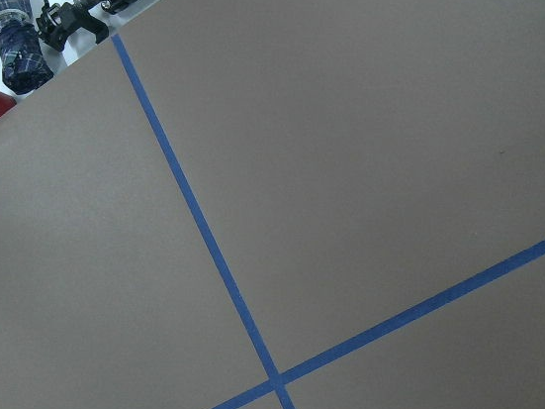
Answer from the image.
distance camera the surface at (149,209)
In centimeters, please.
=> It's roughly 46.3cm from the lens.
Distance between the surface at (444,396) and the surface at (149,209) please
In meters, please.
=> roughly 0.316m
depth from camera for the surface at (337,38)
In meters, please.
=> About 0.432m from the camera.
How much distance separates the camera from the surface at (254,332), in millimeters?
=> The camera is 415mm from the surface at (254,332).
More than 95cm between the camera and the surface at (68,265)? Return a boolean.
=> false
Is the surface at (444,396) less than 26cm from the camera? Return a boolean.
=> false
